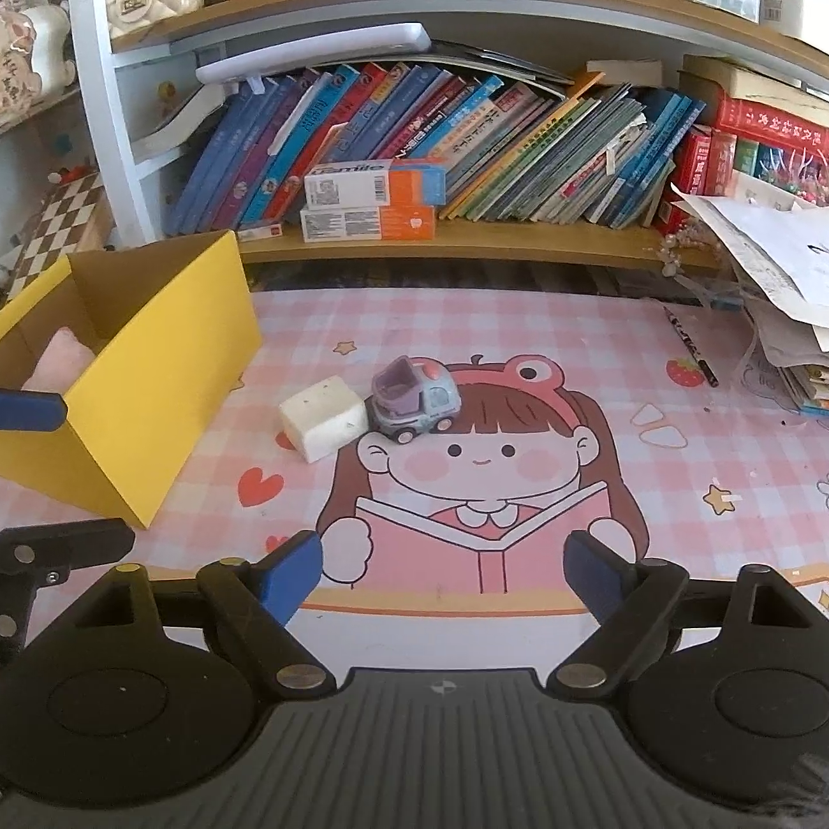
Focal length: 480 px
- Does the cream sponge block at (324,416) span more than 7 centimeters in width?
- no
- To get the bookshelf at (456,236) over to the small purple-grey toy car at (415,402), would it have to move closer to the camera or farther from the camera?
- closer
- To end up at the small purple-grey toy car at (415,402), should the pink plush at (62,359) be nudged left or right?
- right
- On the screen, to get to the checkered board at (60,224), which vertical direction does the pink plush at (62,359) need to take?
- up
